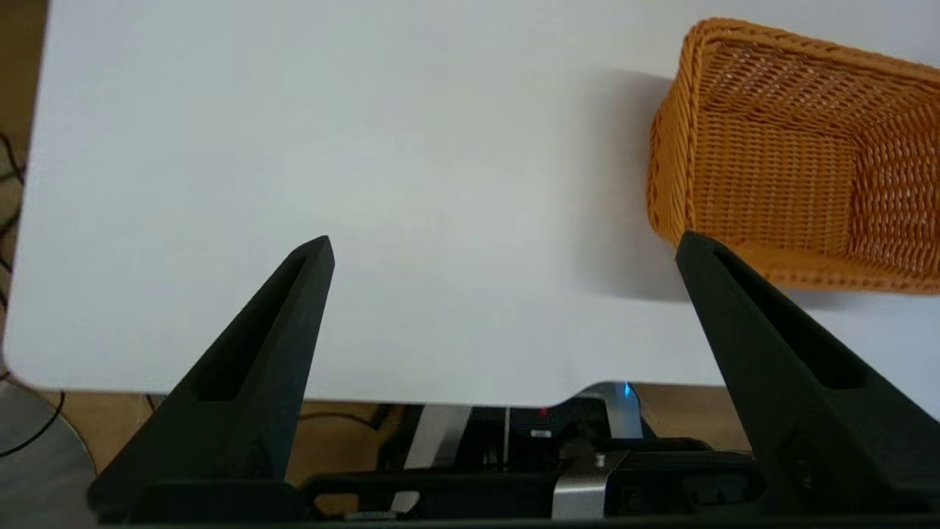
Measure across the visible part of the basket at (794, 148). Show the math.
Real size ≈ 20.0 cm
Edge pixels: (789, 286), (810, 39)
Size in pixels = √((810 - 789)² + (286 - 39)²) = 248 px
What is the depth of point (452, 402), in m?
0.385
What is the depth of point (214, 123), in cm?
34.5
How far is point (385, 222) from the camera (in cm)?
37.6
